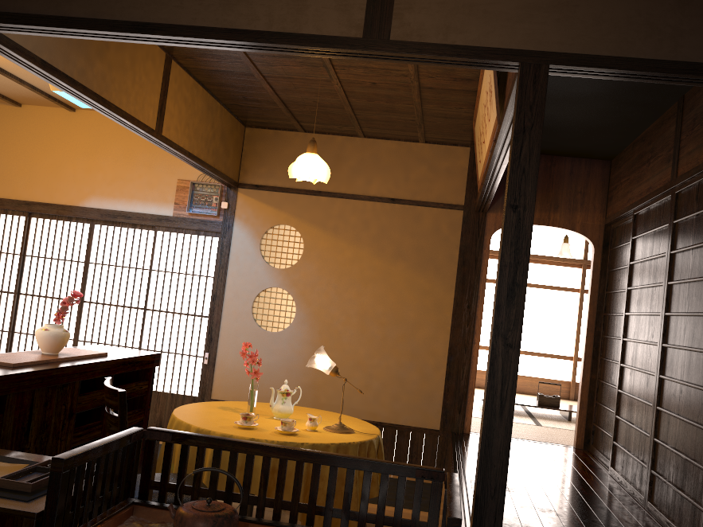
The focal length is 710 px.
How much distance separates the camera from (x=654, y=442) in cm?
428

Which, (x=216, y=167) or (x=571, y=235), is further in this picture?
(x=571, y=235)

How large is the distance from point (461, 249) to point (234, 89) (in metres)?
2.44

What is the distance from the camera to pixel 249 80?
528cm

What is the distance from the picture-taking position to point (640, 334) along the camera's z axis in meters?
4.87

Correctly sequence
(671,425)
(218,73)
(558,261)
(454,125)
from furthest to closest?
(558,261)
(454,125)
(218,73)
(671,425)

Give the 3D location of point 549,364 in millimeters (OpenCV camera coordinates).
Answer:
(4076, 2070, 14442)

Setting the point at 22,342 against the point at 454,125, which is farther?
the point at 22,342

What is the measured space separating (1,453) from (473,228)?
15.0ft

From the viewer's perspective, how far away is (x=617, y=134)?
5463 mm

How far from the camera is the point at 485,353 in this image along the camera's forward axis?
14544 millimetres

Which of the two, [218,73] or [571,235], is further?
[571,235]

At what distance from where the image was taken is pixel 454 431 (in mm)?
6320

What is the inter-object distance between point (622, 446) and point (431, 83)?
2.91 metres

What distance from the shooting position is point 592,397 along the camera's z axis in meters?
6.19

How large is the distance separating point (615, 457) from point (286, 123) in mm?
3950

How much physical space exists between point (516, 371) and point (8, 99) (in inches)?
243

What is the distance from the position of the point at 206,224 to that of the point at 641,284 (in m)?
3.91

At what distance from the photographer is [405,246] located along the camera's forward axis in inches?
256

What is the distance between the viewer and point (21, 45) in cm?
331

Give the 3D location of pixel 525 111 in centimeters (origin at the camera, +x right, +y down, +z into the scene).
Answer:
(64, -56, 257)

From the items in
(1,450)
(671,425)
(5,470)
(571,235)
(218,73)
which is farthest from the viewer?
(571,235)

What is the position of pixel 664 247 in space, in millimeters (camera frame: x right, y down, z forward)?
(2029, -106, 4535)
